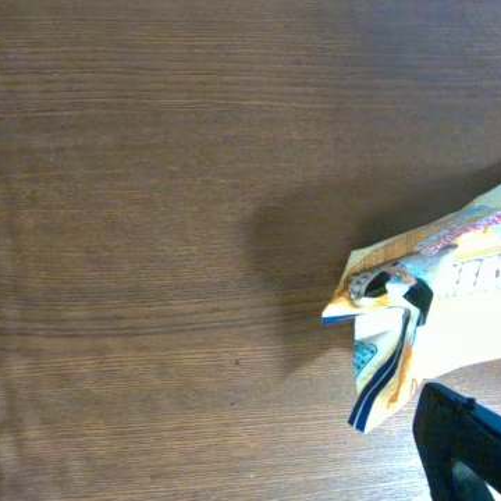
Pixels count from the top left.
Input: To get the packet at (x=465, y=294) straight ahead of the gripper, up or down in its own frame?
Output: Go down.
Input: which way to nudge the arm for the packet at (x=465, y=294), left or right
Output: Hmm, right.
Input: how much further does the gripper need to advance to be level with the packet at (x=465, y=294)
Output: The packet at (x=465, y=294): 183 millimeters.
